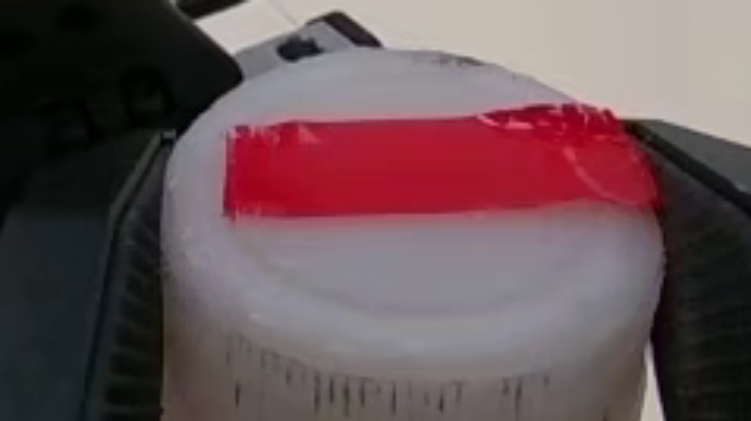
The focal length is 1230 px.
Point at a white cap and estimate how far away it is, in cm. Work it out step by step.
Pixel: (400, 394)
Edges: (168, 318), (652, 318)
Apparent size = 652 − 168 = 484 px
True size ≈ 3.4 cm
Distance from the camera = focal length × true size ÷ apparent size = 1230 × 3.4 ÷ 484 = 8.6 cm
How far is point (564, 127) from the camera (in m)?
0.09
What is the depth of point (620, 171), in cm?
9.1
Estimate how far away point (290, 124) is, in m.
0.10
